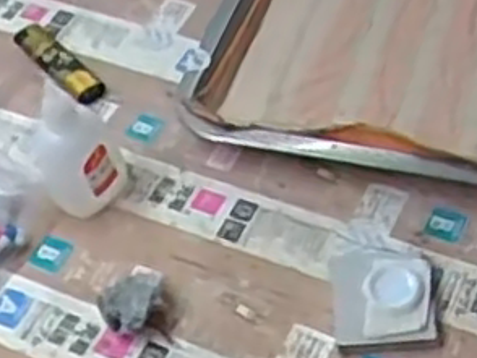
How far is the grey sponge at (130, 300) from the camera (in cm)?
50.1
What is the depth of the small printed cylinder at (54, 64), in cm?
62.5
